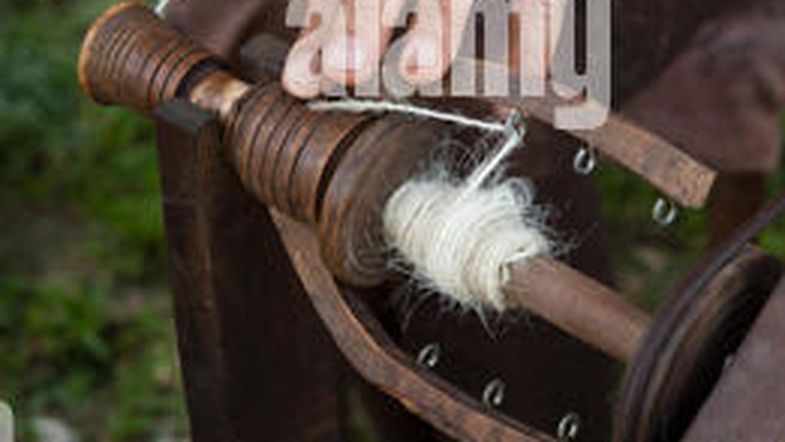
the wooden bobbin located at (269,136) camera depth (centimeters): 94
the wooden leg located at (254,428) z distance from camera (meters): 1.04
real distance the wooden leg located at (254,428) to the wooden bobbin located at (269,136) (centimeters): 17
